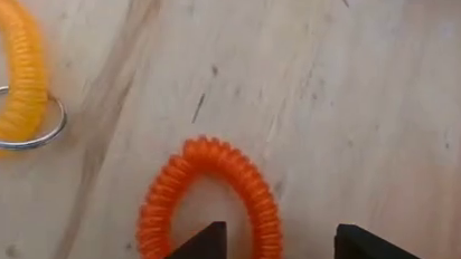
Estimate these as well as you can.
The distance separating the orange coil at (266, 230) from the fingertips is 5 mm.
